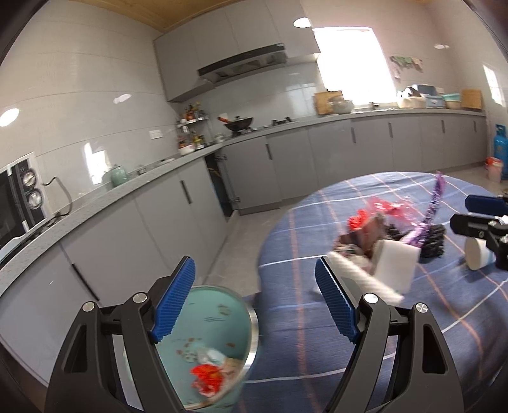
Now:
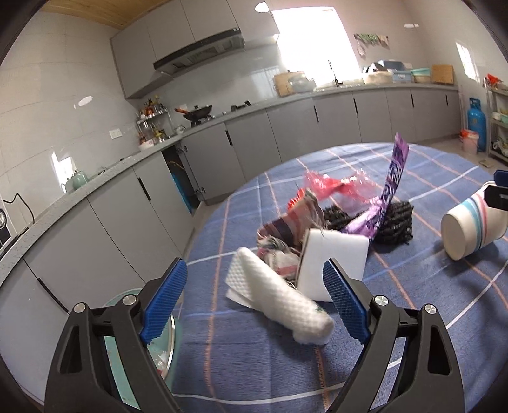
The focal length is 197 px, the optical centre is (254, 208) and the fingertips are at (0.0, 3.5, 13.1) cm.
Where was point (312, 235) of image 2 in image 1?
[386, 243]
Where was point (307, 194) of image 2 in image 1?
[379, 214]
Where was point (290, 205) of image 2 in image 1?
[351, 222]
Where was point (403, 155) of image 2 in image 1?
[441, 188]
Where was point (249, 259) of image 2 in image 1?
[339, 260]
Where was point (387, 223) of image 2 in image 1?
[427, 240]
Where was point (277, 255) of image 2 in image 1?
[357, 259]
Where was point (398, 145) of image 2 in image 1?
[439, 181]
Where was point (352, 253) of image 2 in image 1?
[410, 258]
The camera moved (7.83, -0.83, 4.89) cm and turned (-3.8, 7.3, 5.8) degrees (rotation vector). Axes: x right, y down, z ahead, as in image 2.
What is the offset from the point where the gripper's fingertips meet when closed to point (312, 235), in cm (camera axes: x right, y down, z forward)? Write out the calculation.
Same point in image 1: (386, 243)
Lens distortion: too large to triangulate
Estimated depth: about 14.5 cm
Right of the camera: about 4.5 cm
Down from the camera: about 2.0 cm
From the fingertips = (right, down, depth) - fingertips = (4.5, 2.0, 14.5) - (0.0, 3.5, 13.1) = (4.5, -1.5, 1.4) cm
If I closed now, would that point be between the fingertips? no
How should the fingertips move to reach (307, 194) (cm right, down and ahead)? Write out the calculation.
Same point in image 1: (379, 214)
Lens distortion: too large to triangulate
Estimated depth: about 18.3 cm
Right of the camera: about 5.1 cm
Down from the camera: about -1.4 cm
From the fingertips = (right, down, depth) - fingertips = (5.1, -1.4, 18.3) - (0.0, 3.5, 13.1) = (5.1, -4.9, 5.2) cm
If I closed now, would that point be between the fingertips? no
